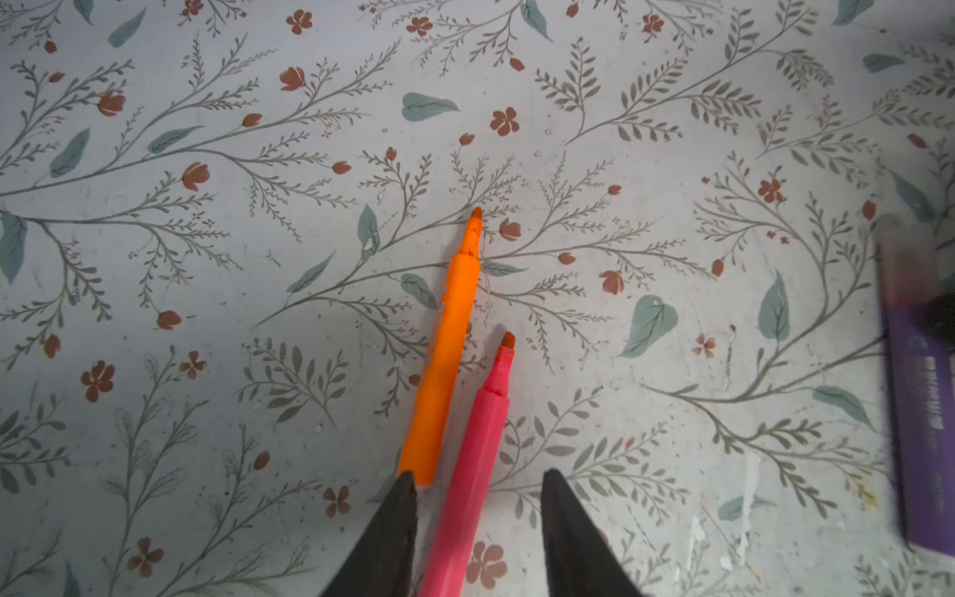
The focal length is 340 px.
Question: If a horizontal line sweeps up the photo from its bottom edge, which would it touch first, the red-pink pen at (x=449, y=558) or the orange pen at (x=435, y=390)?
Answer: the red-pink pen

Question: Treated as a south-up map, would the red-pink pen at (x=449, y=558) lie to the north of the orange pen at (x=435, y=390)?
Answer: yes

